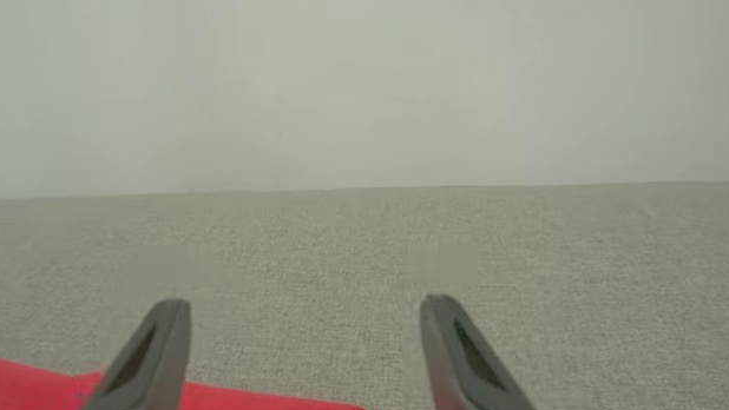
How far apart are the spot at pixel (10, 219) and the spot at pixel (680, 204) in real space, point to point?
I'd say 490 mm.
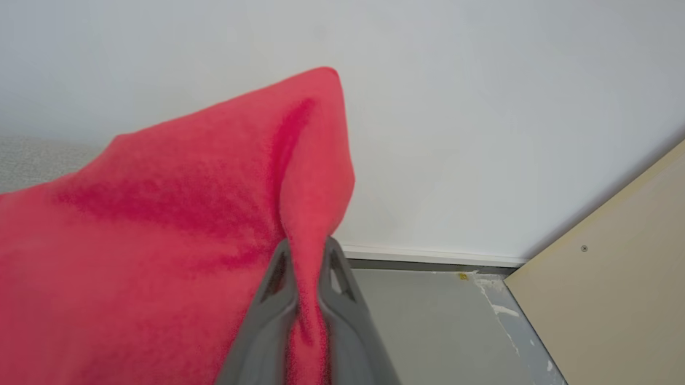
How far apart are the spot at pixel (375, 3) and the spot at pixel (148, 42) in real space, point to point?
I'd say 235 mm.
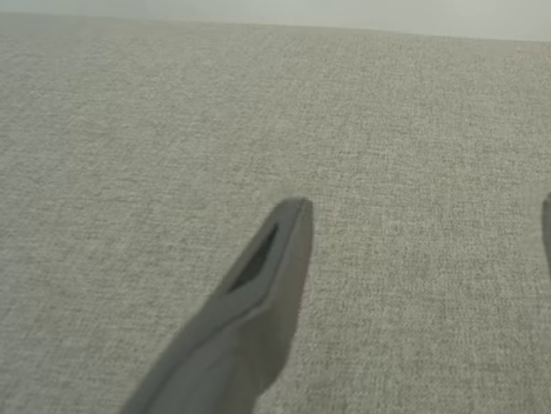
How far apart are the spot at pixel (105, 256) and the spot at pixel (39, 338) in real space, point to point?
I'd say 30 mm.
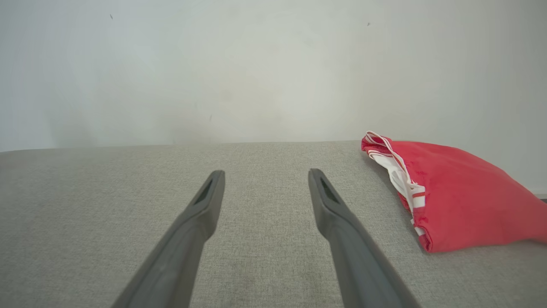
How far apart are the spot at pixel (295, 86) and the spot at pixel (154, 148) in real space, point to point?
I'd say 341 mm.
